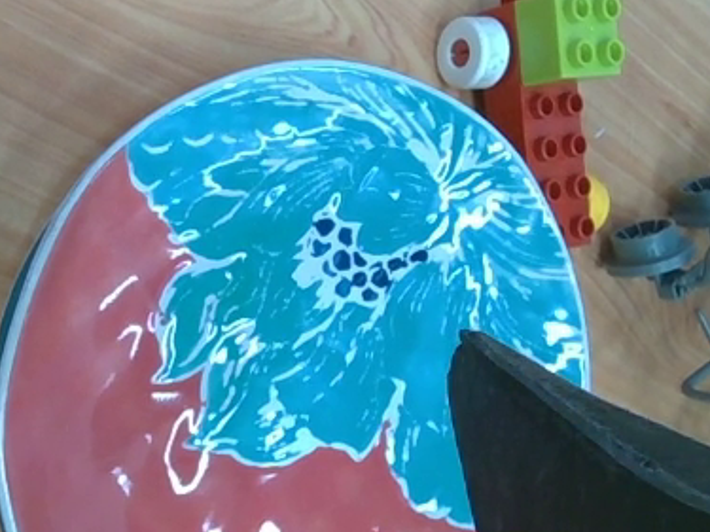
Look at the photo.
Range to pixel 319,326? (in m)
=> About 0.275 m.
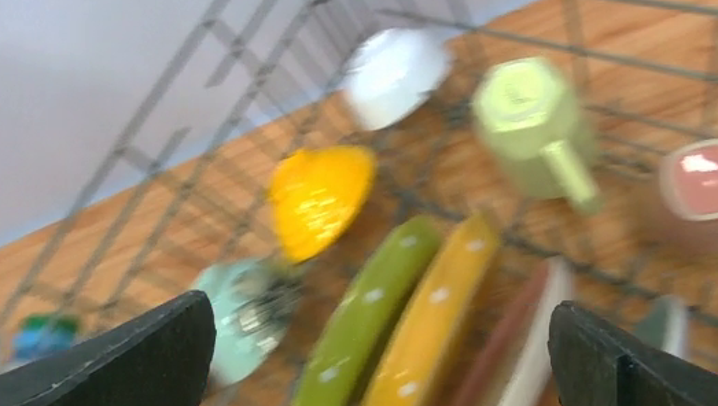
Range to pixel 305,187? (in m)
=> About 0.530 m.
